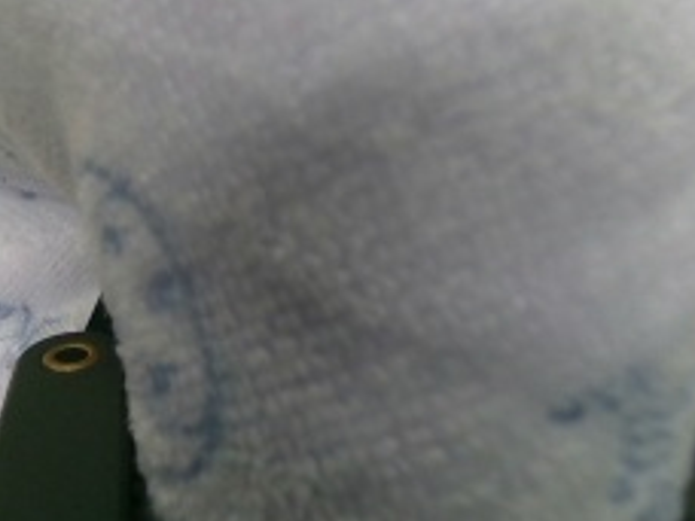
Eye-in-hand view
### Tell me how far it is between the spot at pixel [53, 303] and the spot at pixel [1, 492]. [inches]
2.2 in.

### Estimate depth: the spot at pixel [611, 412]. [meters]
0.057 m.

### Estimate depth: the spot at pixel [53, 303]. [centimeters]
11.1 cm.

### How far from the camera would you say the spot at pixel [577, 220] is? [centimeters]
5.3 cm.

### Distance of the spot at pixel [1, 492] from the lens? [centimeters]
5.9 cm.

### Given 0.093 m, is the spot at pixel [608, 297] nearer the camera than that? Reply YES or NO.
YES.

